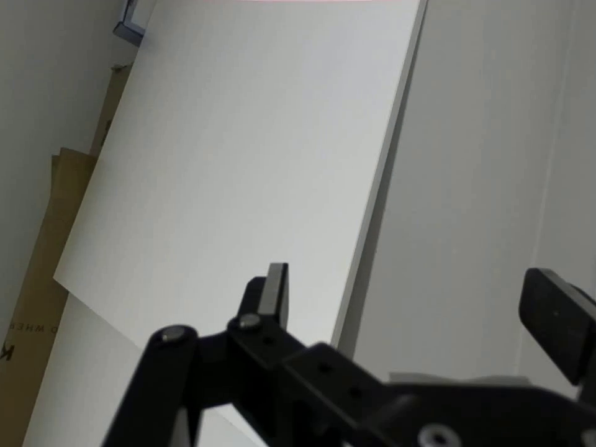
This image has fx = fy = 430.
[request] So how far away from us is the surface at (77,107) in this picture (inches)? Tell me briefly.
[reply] 47.3 in or so.
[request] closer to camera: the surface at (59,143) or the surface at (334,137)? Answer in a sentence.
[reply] It's the surface at (334,137).
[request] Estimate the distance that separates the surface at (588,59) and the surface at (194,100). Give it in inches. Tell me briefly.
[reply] Best guess: 19.6 in.
